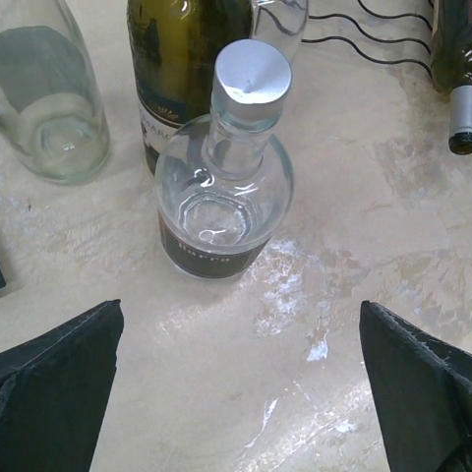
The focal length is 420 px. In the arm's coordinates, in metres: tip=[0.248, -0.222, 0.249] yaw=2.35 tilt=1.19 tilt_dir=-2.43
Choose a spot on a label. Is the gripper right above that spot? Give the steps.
Label: at (203, 265)
Going straight down, the gripper lands at: (203, 357)
Gap right in the image ≈ -0.007 m
Gap up in the image ≈ 0.061 m
Image right, in the arm's axes = (cos(yaw), sin(yaw)) = (cos(2.35), sin(2.35)) = (-0.703, 0.711)
Image up, in the arm's axes = (-sin(yaw), cos(yaw)) = (-0.711, -0.703)
Move = gap right × image right + gap up × image up = -0.007 × (-0.703, 0.711) + 0.061 × (-0.711, -0.703) = (-0.038, -0.048) m
Target = tip + move = (0.248, -0.222) + (-0.038, -0.048) = (0.210, -0.270) m
Length of the move = √((-0.038)² + (-0.048)²) = 0.061 m
Lined up (within 0.02 m)? 0.061 ≥ 0.02, so no
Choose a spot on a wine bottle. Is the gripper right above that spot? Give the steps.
Wine bottle: at (466, 43)
Going straight down, the gripper lands at: (203, 357)
Gap right in the image ≈ 0.256 m
Gap up in the image ≈ 0.319 m
Image right, in the arm's axes = (cos(yaw), sin(yaw)) = (cos(2.35), sin(2.35)) = (-0.703, 0.711)
Image up, in the arm's axes = (-sin(yaw), cos(yaw)) = (-0.711, -0.703)
Move = gap right × image right + gap up × image up = 0.256 × (-0.703, 0.711) + 0.319 × (-0.711, -0.703) = (-0.407, -0.042) m
Target = tip + move = (0.248, -0.222) + (-0.407, -0.042) = (-0.159, -0.264) m
Length of the move = √((-0.407)² + (-0.042)²) = 0.409 m
Lined up (within 0.02 m)? 0.409 ≥ 0.02, so no
